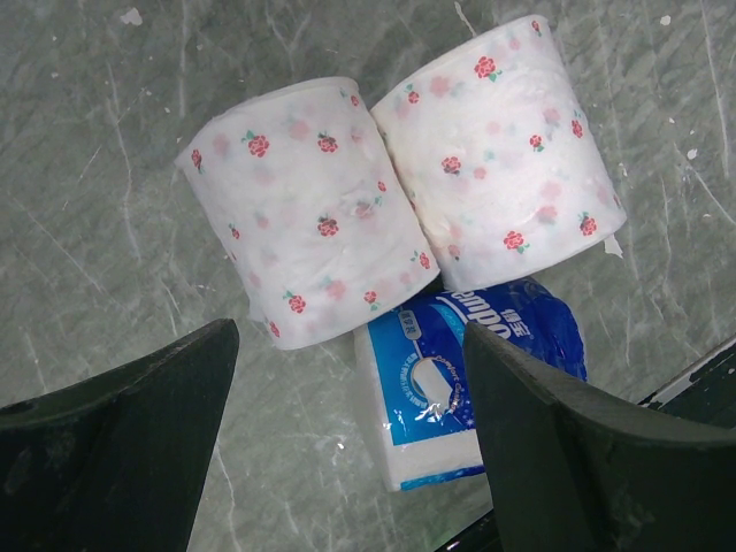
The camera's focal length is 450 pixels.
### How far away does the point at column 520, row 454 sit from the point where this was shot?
about 97 millimetres

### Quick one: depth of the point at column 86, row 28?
about 291 millimetres

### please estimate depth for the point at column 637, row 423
about 69 millimetres

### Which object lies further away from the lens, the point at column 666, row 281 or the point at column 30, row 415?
the point at column 666, row 281

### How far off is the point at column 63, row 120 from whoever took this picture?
about 296 millimetres

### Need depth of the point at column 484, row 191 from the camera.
about 220 millimetres

